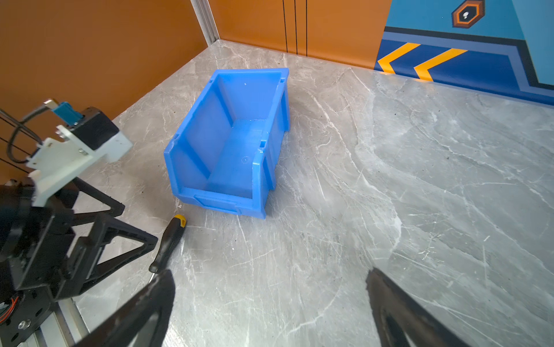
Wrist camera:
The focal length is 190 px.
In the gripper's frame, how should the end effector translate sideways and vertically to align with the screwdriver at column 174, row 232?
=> left: 15.5 centimeters, down: 14.2 centimeters
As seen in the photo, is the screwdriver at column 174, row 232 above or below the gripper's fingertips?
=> above
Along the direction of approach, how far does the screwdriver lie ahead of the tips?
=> 17.8 centimeters
